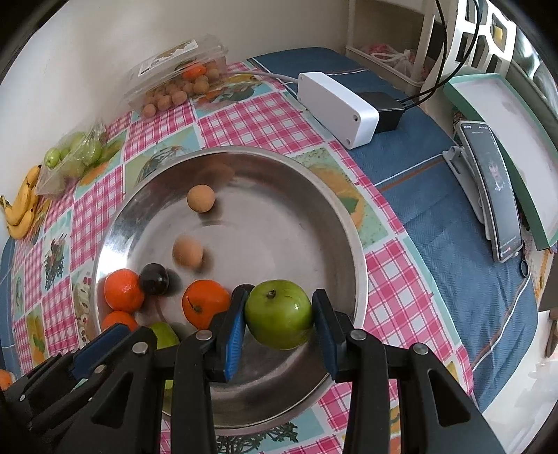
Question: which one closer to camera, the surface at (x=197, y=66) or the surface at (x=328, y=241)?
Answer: The surface at (x=328, y=241)

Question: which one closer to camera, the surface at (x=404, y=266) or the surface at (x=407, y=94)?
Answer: The surface at (x=404, y=266)

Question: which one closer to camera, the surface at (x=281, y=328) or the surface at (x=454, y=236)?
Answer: The surface at (x=281, y=328)

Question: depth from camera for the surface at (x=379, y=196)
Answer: 0.179 metres

